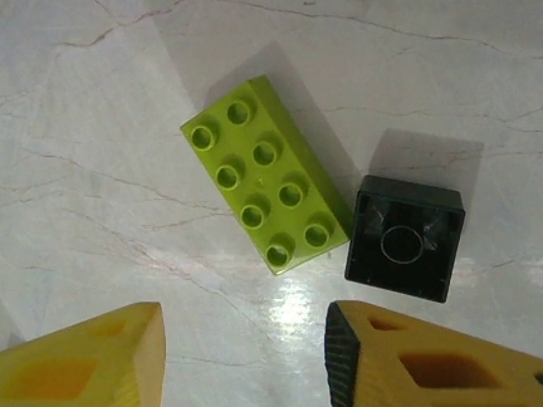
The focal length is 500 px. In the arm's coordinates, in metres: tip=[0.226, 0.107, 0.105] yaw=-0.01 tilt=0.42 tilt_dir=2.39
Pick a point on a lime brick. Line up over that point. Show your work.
Lime brick: pixel (267, 172)
Where the gripper would land: (317, 208)
Error right in the image: about -0.018 m
Error up in the image: about 0.011 m
Image right, in the arm's axes = (cos(yaw), sin(yaw)) = (cos(-0.01), sin(-0.01)) = (1.000, -0.010)
Image up, in the arm's axes = (-sin(yaw), cos(yaw)) = (0.010, 1.000)
Move = error right * image right + error up * image up = -0.018 * (1.000, -0.010) + 0.011 * (0.010, 1.000) = (-0.018, 0.011) m
Goal = tip + move = (0.226, 0.107) + (-0.018, 0.011) = (0.208, 0.118) m
Distance to move = sqrt((-0.018)^2 + 0.011^2) = 0.021 m
Lined up before moving (within 0.02 m)? 0.021 >= 0.02, so no
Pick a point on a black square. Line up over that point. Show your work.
Black square: pixel (406, 236)
Where the gripper would land: (317, 208)
Error right in the image: about 0.028 m
Error up in the image: about -0.007 m
Image right, in the arm's axes = (cos(yaw), sin(yaw)) = (cos(-0.01), sin(-0.01)) = (1.000, -0.010)
Image up, in the arm's axes = (-sin(yaw), cos(yaw)) = (0.010, 1.000)
Move = error right * image right + error up * image up = 0.028 * (1.000, -0.010) + (-0.007) * (0.010, 1.000) = (0.028, -0.007) m
Goal = tip + move = (0.226, 0.107) + (0.028, -0.007) = (0.254, 0.100) m
Distance to move = sqrt(0.028^2 + (-0.007)^2) = 0.029 m
Lined up before moving (within 0.02 m)? 0.029 >= 0.02, so no
